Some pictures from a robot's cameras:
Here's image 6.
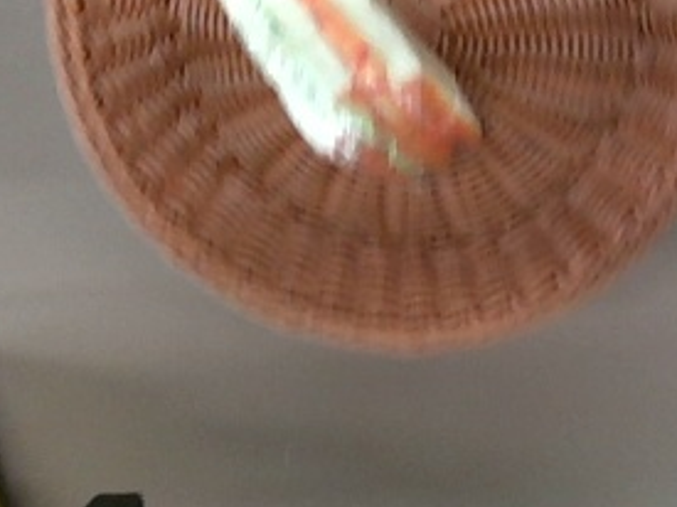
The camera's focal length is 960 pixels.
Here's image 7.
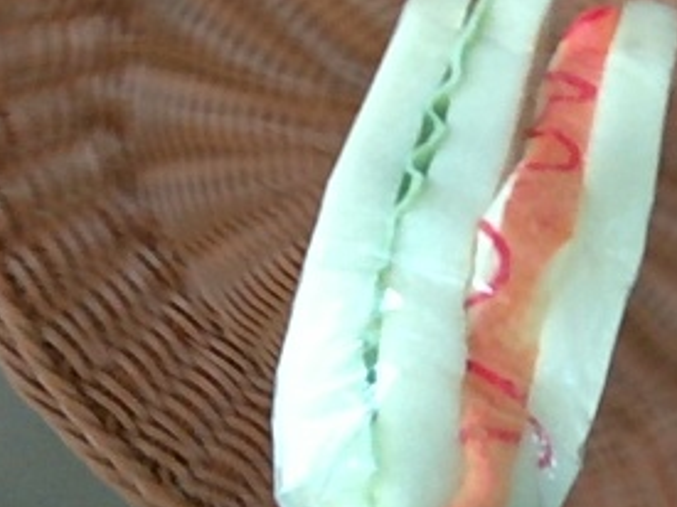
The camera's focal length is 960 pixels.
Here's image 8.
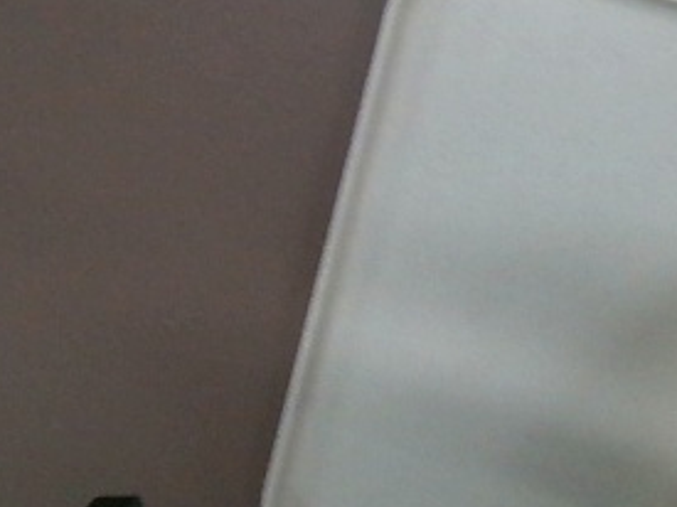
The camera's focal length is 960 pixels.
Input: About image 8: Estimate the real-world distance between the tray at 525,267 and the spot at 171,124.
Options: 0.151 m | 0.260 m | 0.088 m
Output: 0.151 m
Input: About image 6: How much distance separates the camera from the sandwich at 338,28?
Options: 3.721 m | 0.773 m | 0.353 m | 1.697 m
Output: 0.353 m
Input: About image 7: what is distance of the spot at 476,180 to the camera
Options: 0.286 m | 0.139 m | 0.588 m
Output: 0.139 m
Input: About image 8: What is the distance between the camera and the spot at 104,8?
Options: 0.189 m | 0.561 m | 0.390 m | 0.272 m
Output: 0.390 m
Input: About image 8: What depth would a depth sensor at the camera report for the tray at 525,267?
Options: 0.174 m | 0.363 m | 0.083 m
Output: 0.363 m
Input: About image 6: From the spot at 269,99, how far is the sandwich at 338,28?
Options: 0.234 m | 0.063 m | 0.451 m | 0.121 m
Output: 0.121 m
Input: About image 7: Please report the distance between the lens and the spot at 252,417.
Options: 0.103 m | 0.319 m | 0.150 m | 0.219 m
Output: 0.319 m
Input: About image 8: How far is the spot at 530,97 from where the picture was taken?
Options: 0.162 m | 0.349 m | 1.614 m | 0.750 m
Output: 0.349 m
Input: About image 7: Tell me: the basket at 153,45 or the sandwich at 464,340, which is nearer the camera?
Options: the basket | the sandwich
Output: the sandwich
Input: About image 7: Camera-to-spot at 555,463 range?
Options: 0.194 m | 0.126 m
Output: 0.126 m
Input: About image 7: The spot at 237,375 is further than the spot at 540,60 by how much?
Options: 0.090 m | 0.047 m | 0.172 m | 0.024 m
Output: 0.172 m
